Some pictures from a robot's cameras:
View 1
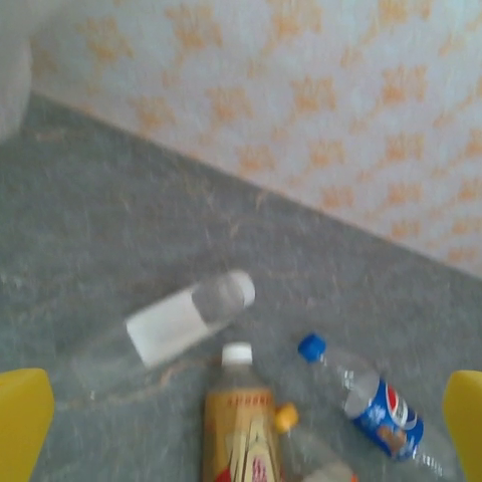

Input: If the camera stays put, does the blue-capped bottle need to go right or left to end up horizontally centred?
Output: Left.
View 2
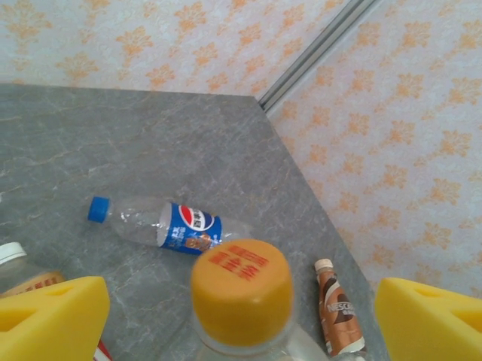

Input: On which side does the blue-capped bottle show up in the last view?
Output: Left.
